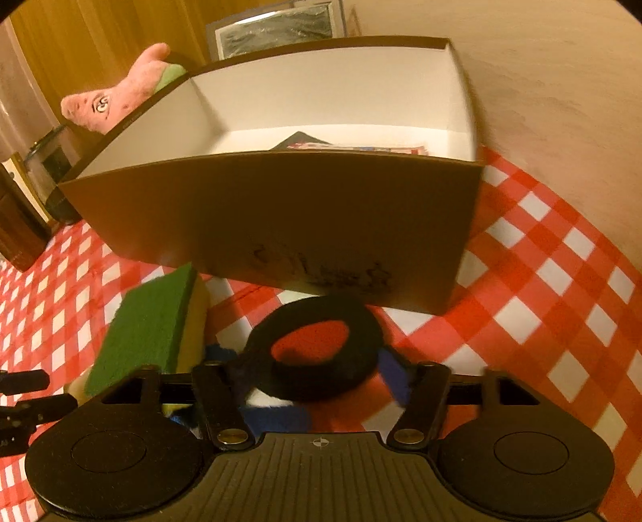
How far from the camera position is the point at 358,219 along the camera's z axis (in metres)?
0.133

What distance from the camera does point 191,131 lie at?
0.356 m

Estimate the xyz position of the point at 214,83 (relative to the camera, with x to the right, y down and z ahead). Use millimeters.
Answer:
(-144, -263, 325)

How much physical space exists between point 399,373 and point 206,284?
7.18 inches

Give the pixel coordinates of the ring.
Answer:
[316, 353]

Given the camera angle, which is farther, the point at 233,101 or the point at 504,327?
the point at 233,101

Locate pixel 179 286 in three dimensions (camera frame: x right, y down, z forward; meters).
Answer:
(-0.096, 0.006, 0.188)

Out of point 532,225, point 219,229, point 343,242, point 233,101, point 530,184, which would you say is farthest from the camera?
point 233,101

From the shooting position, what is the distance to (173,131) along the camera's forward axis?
0.326 metres

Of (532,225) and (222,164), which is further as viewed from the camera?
(532,225)

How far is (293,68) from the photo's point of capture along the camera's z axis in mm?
287

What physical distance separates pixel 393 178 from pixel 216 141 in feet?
1.222

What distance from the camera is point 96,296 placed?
0.864ft

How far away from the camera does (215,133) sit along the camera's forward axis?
0.395 metres

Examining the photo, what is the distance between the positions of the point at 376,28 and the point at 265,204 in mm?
372

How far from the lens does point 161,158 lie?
1.050ft

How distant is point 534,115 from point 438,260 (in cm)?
21.8

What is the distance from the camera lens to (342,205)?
128mm
